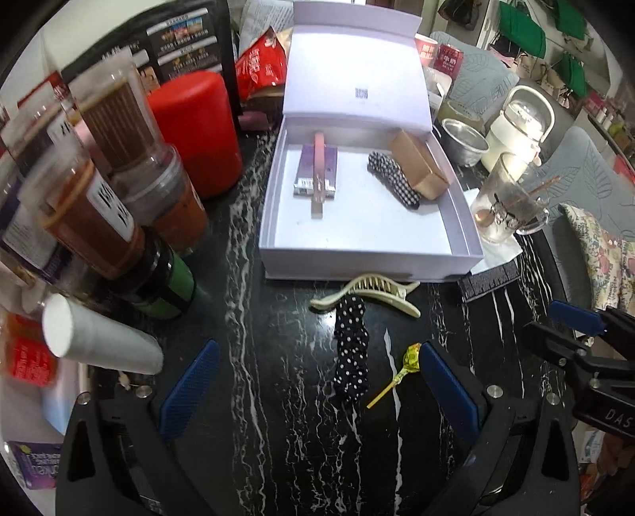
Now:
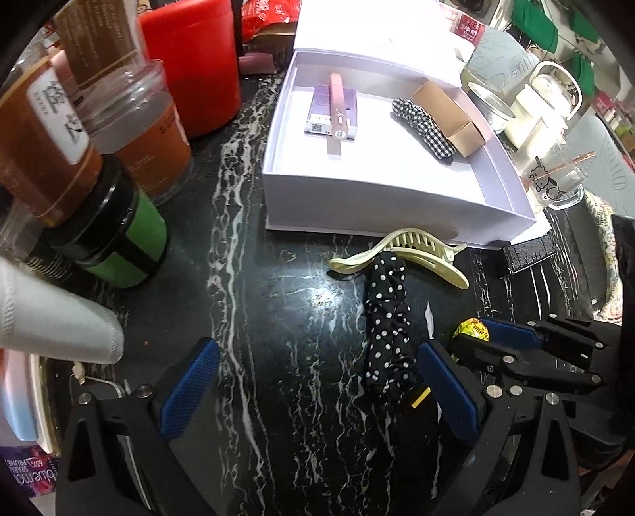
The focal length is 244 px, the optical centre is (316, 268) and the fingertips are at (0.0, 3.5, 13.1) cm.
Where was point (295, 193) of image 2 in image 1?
[282, 258]
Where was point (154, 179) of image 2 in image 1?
[181, 241]
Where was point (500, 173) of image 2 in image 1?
[459, 214]
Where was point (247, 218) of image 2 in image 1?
[251, 269]
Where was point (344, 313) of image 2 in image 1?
[321, 337]
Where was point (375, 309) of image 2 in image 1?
[341, 335]
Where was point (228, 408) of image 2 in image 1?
[240, 403]
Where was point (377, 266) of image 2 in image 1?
[341, 304]
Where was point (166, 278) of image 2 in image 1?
[194, 313]
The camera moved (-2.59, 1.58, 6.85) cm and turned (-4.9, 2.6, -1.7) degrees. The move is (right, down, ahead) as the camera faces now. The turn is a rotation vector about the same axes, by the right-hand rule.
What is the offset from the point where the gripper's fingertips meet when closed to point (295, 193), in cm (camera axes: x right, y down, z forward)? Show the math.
Match in image 1: (282, 258)
Lens distortion: small
Without the rotation = (282, 258) rotated by (4.9, -2.6, 1.7) degrees = (271, 236)
Disparity in y = 236 − 193 = 43 px
Pixels from centre = 236 − 268 = -32 px
Depth = (focal length × move down − pixels from centre × move ahead) ÷ disparity = (244 × 1.58 − (-32) × 6.85) ÷ 43 = (385.52 − (-219.2)) ÷ 43 = 604.72 ÷ 43 = 14.1 cm
Right of the camera ≈ -1.2 cm
Down from the camera ≈ -4.5 cm
From the fingertips = (right, down, depth) − fingertips = (-1.2, -4.5, 14.1) − (0.0, 3.5, 13.1) = (-1.2, -8.0, 1.0) cm
Would the fingertips close on that exact spot? no
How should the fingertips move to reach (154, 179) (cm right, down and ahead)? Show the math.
Match in image 1: (181, 241)
Lens distortion: too large to triangulate
Depth by eye ≈ 14.8 cm
Right of the camera ≈ -12.4 cm
Down from the camera ≈ -6.8 cm
From the fingertips = (right, down, depth) − fingertips = (-12.4, -6.8, 14.8) − (0.0, 3.5, 13.1) = (-12.4, -10.3, 1.7) cm
Would the fingertips close on that exact spot? no
